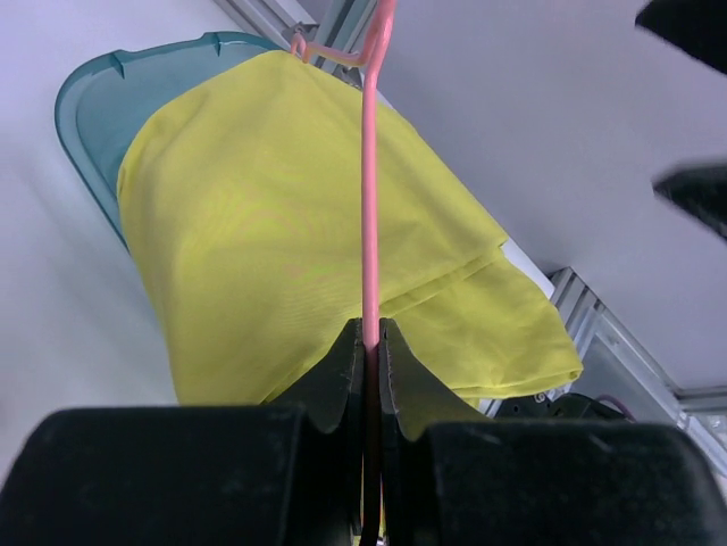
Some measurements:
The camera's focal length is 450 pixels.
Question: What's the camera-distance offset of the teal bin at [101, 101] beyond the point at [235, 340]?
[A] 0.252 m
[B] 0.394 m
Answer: [A] 0.252 m

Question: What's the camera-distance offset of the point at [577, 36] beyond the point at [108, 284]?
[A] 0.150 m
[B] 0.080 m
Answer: [B] 0.080 m

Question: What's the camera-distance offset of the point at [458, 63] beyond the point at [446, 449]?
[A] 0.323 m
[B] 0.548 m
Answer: [B] 0.548 m

